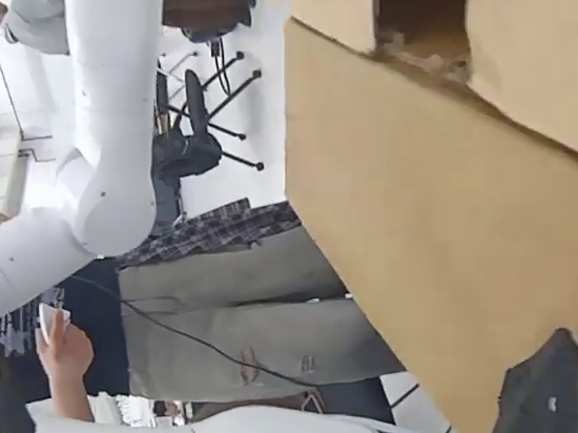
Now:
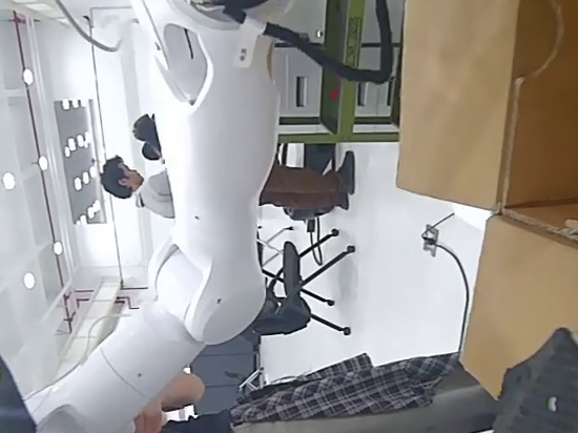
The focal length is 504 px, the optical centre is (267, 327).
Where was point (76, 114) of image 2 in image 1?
out of view
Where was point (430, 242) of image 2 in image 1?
hidden
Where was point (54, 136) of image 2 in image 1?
out of view
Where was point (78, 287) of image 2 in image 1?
out of view
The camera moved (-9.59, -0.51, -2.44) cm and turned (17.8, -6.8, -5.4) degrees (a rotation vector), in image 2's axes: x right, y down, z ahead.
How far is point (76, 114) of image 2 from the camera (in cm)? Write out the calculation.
In image 1: out of view, so can't triangulate
Depth ≈ 632.3 cm
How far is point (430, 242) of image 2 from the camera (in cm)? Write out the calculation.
In image 1: hidden, so can't triangulate
Depth ≈ 208.3 cm
